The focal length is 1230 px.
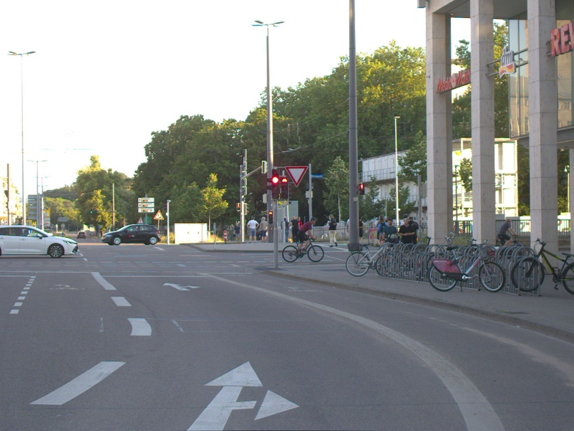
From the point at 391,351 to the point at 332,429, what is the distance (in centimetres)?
545

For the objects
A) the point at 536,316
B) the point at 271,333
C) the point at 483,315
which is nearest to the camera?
the point at 271,333

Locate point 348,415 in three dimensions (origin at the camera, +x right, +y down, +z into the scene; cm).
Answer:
(45, 145, 901)

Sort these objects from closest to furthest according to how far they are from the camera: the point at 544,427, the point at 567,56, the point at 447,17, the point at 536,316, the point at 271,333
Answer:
the point at 544,427 → the point at 271,333 → the point at 536,316 → the point at 567,56 → the point at 447,17

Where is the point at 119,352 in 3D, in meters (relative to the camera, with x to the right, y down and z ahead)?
(-1.80, 1.46, 13.17)

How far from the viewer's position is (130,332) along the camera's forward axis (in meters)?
15.7

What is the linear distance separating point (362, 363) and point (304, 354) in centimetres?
83

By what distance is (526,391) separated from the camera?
34.3 feet

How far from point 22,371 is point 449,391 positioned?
12.8 feet

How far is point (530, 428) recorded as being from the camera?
8.54 m

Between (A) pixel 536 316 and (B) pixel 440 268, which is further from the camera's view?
(B) pixel 440 268

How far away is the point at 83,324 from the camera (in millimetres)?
16711

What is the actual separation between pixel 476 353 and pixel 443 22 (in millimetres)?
32705

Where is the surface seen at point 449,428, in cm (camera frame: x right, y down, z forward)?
(112, 145, 848)

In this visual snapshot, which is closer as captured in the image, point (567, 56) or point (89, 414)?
point (89, 414)

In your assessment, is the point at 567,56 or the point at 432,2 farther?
the point at 432,2

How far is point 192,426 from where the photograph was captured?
27.7 ft

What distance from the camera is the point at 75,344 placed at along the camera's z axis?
45.4 feet

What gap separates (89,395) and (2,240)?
4500 centimetres

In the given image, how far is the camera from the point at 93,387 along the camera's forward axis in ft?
33.7

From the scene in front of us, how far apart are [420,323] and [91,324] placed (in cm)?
480

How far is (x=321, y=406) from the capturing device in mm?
9476

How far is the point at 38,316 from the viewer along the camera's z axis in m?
18.2
